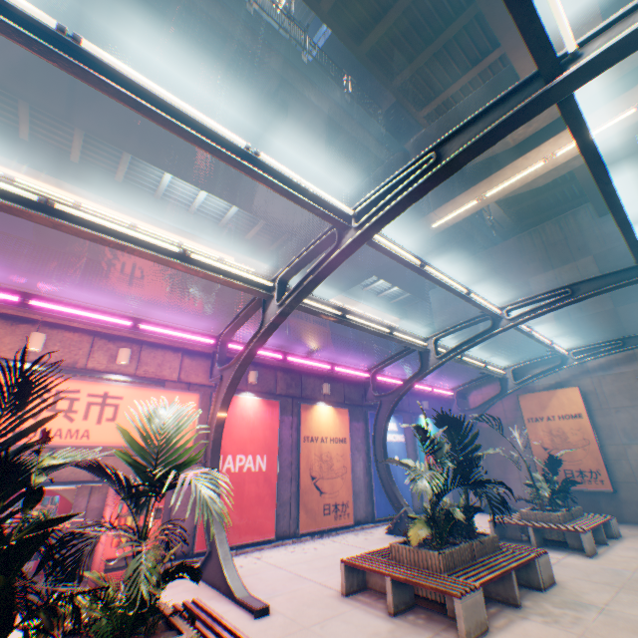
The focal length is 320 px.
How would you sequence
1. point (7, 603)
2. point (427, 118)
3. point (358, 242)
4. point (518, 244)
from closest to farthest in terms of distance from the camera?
point (7, 603), point (358, 242), point (427, 118), point (518, 244)

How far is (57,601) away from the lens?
2.87 metres

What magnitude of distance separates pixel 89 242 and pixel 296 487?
1153 inches

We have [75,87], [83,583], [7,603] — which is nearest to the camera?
[7,603]

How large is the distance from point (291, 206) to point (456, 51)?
852 cm

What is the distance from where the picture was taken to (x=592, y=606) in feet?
19.1

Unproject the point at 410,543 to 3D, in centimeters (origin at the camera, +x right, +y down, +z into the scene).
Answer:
(190, 469, 666)

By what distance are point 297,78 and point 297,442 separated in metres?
14.0

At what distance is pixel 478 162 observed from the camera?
503 inches

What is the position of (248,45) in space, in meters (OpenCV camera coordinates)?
(-2.41, -9.40, 10.95)

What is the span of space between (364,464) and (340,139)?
1422cm

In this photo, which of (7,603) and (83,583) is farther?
(83,583)

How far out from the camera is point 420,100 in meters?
12.9

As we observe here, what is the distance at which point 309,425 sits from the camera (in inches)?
492

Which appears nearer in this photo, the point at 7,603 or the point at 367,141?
the point at 7,603

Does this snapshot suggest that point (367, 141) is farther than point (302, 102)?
Yes

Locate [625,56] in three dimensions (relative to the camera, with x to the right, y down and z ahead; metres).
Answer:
(3.44, -2.95, 3.58)

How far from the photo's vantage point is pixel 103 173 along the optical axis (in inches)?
601

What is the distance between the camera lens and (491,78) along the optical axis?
11852mm

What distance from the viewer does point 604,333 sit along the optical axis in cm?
1529

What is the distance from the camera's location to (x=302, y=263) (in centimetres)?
767

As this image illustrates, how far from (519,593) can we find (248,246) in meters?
18.6

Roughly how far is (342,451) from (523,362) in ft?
34.4
